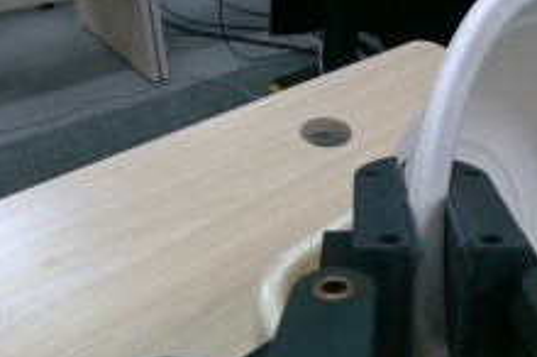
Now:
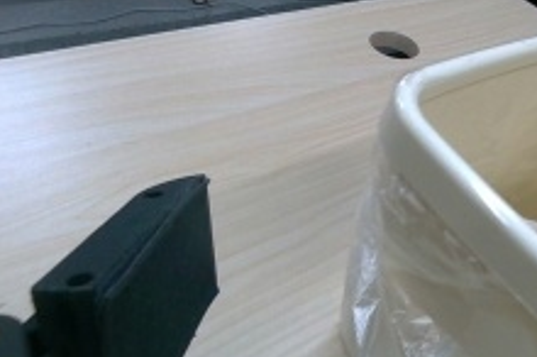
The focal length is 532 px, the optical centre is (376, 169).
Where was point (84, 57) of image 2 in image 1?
[5, 213]
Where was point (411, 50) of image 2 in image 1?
[344, 133]
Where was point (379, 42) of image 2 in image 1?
[313, 130]
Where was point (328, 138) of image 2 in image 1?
[263, 254]
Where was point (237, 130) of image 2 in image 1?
[168, 266]
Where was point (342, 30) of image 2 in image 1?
[273, 126]
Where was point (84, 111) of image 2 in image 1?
[6, 276]
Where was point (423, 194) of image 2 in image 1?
out of view
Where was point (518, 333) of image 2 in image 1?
out of view
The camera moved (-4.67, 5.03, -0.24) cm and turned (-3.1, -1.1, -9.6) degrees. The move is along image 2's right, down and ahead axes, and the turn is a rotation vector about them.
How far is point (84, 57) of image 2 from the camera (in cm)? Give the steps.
Same point in image 1: (5, 213)
Lens distortion: small
Corrected for the turn = (5, 213) rotated by (3.1, 1.1, 9.6) degrees = (20, 123)
Parallax in y = 123 - 57 = 66 px
Pixels from centre = 123 - 169 = -46 px
Depth = (focal length * move down - pixels from centre * move ahead) / parallax = (532 * 5.03 - (-46) * (-0.24)) / 66 = (2675.96 - 11.04) / 66 = 2664.92 / 66 = 40.4 cm
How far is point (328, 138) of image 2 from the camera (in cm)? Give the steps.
Same point in image 1: (263, 254)
Lens distortion: small
Corrected for the turn = (263, 254) rotated by (3.1, 1.1, 9.6) degrees = (264, 206)
Parallax in y = 206 - 138 = 68 px
Pixels from centre = 206 - 169 = 37 px
Depth = (focal length * move down - pixels from centre * move ahead) / parallax = (532 * 5.03 - 37 * (-0.24)) / 68 = (2675.96 - (-8.88)) / 68 = 2684.84 / 68 = 39.5 cm
